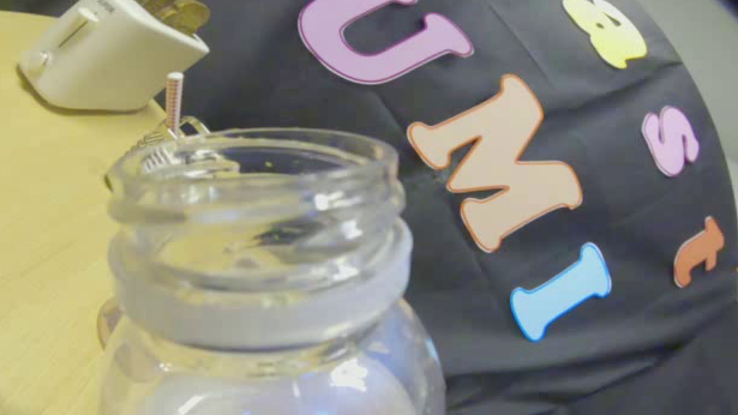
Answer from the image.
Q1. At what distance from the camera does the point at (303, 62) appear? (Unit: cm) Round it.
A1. 78cm

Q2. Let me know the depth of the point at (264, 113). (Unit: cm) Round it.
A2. 79cm

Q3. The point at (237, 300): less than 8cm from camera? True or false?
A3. true

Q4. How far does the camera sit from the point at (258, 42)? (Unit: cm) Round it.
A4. 76cm

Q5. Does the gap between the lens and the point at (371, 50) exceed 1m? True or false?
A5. false

